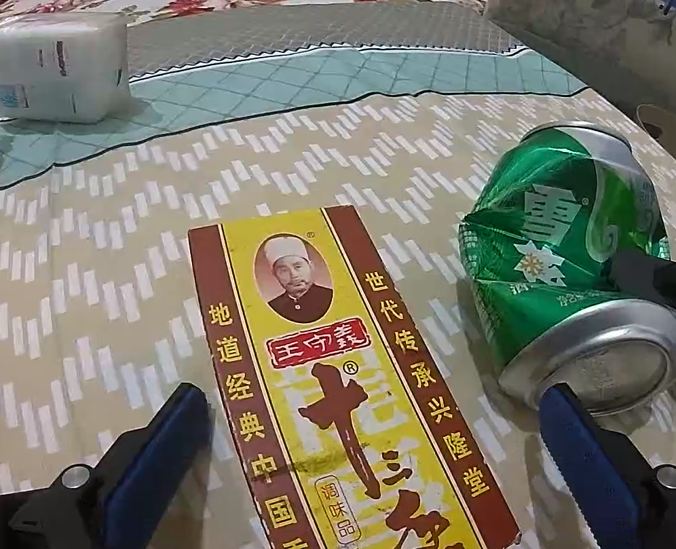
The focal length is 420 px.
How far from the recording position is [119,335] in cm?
12.9

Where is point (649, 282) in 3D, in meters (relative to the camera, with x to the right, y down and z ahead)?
(0.114, 0.003, 0.123)

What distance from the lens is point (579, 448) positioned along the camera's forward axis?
0.078 m

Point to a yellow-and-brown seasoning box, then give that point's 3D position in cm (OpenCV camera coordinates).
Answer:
[350,413], at (0.3, 3.7, 10.7)

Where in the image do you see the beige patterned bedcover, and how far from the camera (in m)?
[69, 312], 0.131 m

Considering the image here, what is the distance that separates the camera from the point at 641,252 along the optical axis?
5.02 inches

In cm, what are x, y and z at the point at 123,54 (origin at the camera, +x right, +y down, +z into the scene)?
(-12.4, -12.3, 19.0)

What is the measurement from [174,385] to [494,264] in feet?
0.358

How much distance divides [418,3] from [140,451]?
548 millimetres

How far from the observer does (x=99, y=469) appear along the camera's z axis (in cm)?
7.0

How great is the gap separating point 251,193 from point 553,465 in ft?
0.535

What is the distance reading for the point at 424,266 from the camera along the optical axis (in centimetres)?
16.7

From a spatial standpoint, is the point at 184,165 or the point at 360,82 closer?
the point at 184,165

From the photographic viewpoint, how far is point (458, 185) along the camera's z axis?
0.671 feet

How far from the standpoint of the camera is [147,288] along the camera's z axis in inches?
5.60

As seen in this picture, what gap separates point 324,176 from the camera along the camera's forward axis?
0.634ft

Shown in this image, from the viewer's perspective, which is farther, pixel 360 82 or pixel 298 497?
pixel 360 82

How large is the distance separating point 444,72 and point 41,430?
34.7cm

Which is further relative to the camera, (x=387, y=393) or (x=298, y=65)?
(x=298, y=65)
